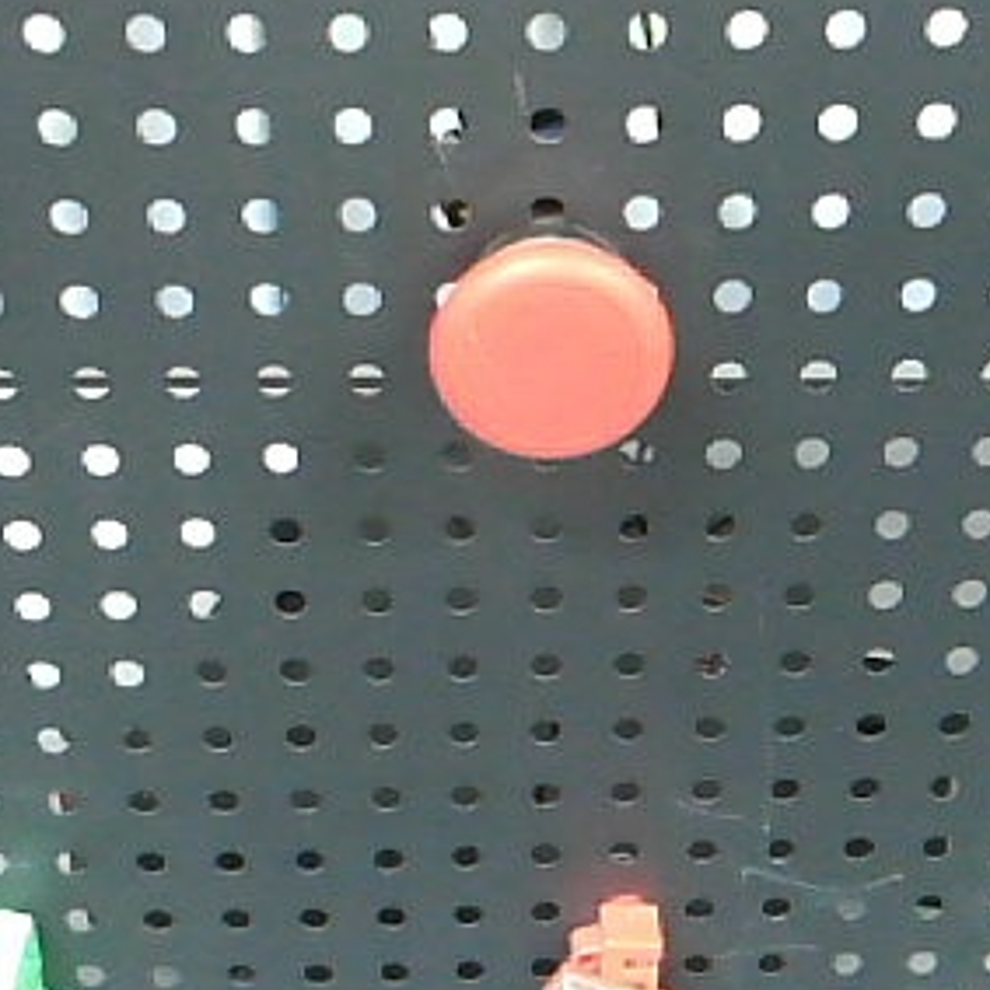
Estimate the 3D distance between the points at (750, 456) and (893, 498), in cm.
2.8
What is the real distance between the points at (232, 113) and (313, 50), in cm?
1.7
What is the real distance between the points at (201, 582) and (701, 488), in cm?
9.3
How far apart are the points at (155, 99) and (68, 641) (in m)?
0.110
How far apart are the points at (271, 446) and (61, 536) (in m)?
0.043
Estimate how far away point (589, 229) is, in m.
0.287
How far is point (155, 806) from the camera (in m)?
0.341
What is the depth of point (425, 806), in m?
0.342
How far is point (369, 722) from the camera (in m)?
0.331
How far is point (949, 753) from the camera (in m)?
0.341
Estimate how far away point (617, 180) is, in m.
0.283
